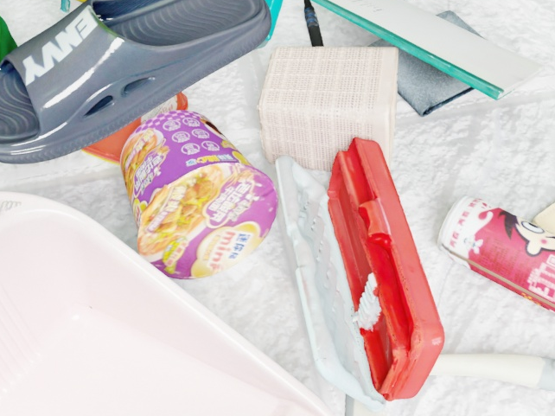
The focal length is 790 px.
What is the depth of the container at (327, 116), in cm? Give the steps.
Edges: (258, 108), (395, 108)
Real size ≈ 11.9 cm
Size in the image = 395 - 258 = 137 px
Depth = focal length * real size / size in the image = 790 * 11.9 / 137 = 68.6 cm
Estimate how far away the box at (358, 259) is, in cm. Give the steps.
Edges: (337, 153), (401, 400)
Real size ≈ 18.2 cm
Size in the image = sqrt((401 - 337)^2 + (400 - 153)^2) = 255 px
Depth = focal length * real size / size in the image = 790 * 18.2 / 255 = 56.4 cm
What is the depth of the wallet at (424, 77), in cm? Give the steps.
Edges: (406, 101), (478, 32)
Real size ≈ 9.8 cm
Size in the image = sqrt((478 - 406)^2 + (101 - 32)^2) = 100 px
Depth = focal length * real size / size in the image = 790 * 9.8 / 100 = 77.4 cm
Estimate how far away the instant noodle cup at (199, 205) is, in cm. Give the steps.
Edges: (193, 111), (193, 279)
Real size ≈ 13.1 cm
Size in the image = 279 - 111 = 168 px
Depth = focal length * real size / size in the image = 790 * 13.1 / 168 = 61.6 cm
